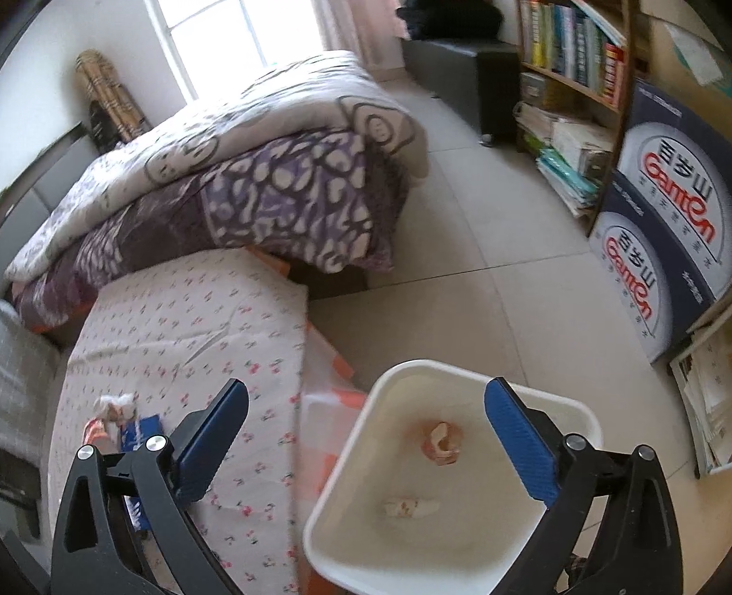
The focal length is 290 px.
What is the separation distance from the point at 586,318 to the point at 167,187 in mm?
917

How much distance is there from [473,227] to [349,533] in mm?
712

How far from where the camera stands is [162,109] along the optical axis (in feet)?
5.69

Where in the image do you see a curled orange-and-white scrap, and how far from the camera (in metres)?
(442,442), 0.374 metres

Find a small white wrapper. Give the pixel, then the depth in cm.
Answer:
(409,508), 35.7 cm

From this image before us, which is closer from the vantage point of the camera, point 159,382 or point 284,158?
point 159,382

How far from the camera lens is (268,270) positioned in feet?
1.50

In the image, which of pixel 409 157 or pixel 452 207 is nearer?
pixel 409 157

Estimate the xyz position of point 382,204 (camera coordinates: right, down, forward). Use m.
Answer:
(0.027, -0.153, 0.466)

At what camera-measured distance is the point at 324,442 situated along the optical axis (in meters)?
0.26

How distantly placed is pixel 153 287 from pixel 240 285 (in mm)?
204

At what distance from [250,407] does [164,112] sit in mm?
2887

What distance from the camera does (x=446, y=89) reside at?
1.06 meters

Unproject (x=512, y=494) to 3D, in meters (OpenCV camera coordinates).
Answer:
(0.219, 0.294, 0.324)

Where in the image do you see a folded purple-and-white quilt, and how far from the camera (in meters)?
[255, 181], 0.410 meters

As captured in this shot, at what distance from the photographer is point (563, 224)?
0.66m

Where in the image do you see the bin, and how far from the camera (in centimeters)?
(340, 471), 21.6 centimeters

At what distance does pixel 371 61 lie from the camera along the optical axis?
66.63 inches

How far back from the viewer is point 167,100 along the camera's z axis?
66.38 inches

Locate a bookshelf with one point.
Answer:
[572, 53]

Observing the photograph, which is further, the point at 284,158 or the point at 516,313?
the point at 516,313

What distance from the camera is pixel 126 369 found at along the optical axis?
328mm
